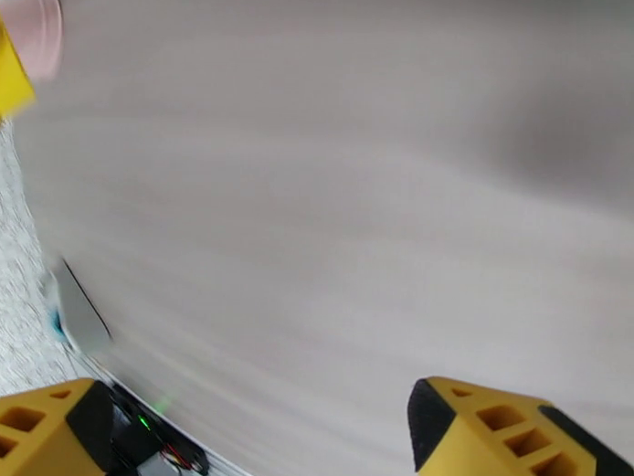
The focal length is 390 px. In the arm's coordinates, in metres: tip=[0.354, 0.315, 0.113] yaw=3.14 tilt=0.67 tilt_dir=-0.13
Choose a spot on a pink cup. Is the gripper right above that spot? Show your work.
Pink cup: pixel (32, 18)
Going straight down, the gripper lands at: (409, 256)
Offset right in the image ≈ -0.310 m
Offset up in the image ≈ 0.143 m
Image right, in the arm's axes = (cos(yaw), sin(yaw)) = (cos(3.14), sin(3.14)) = (-1.000, 0.002)
Image up, in the arm's axes = (-sin(yaw), cos(yaw)) = (-0.002, -1.000)
Move = offset right × image right + offset up × image up = -0.310 × (-1.000, 0.002) + 0.143 × (-0.002, -1.000) = (0.310, -0.144) m
Target = tip + move = (0.354, 0.315) + (0.310, -0.144) = (0.664, 0.171) m
Distance to move = √(0.310² + (-0.144)²) = 0.342 m
Lined up (within 0.02 m)? 0.342 ≥ 0.02, so no
